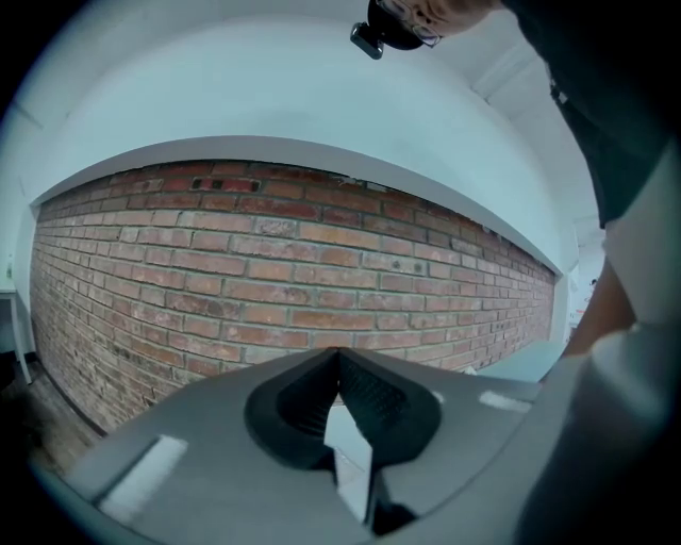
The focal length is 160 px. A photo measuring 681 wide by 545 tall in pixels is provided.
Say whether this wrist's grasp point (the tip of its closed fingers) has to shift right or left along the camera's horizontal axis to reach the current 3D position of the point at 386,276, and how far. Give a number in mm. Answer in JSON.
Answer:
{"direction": "right", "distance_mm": 130}

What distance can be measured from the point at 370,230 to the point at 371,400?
0.434 metres

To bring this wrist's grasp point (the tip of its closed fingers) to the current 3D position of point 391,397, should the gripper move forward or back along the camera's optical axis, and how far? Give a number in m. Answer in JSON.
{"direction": "back", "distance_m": 0.052}

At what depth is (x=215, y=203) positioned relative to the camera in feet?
1.173

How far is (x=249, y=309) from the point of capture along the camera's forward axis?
36.8 cm

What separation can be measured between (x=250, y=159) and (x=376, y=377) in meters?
0.504

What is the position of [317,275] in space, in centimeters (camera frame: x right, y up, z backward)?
(-5.7, -0.9, -41.3)

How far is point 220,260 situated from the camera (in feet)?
1.170

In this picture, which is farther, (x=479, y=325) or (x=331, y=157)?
(x=479, y=325)

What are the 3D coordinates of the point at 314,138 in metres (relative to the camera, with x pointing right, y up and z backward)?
(-0.054, 0.287, -0.286)

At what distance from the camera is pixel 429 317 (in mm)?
487

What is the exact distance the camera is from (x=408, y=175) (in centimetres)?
35.8

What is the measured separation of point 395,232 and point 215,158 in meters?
0.561

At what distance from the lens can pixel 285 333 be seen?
385mm

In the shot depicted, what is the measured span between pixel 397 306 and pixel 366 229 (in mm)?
245

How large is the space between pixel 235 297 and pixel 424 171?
0.579 metres

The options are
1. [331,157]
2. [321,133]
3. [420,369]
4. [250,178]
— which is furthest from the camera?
[250,178]

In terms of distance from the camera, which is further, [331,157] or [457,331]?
[457,331]

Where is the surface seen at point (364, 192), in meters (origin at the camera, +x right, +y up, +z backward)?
(0.076, 0.243, -0.456)

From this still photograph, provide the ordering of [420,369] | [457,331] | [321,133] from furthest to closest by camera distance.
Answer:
[457,331]
[321,133]
[420,369]

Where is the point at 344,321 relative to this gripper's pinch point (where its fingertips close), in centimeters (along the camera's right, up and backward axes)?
(0.4, -8.2, -31.1)

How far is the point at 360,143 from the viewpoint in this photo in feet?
1.017

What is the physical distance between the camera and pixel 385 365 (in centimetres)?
7.3

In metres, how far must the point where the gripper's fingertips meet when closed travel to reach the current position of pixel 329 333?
0.322

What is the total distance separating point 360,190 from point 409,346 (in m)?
0.513

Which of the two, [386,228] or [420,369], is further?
[386,228]

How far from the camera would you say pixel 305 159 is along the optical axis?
345 millimetres
